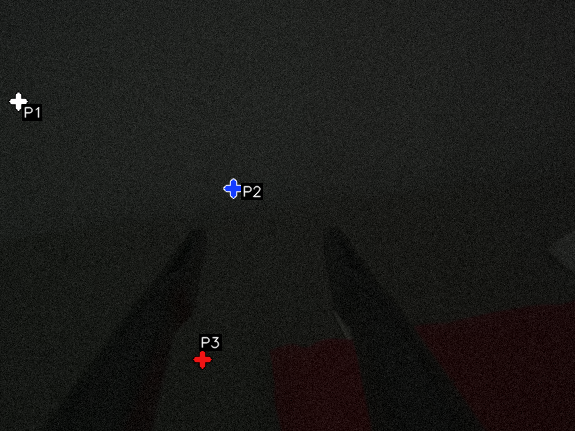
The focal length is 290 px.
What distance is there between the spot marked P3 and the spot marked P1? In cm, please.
~40.4 cm
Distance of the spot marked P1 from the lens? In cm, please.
Estimated at 33.7 cm.
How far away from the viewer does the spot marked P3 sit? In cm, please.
The camera is 18.7 cm from the spot marked P3.
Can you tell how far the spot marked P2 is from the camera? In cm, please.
The camera is 48.6 cm from the spot marked P2.
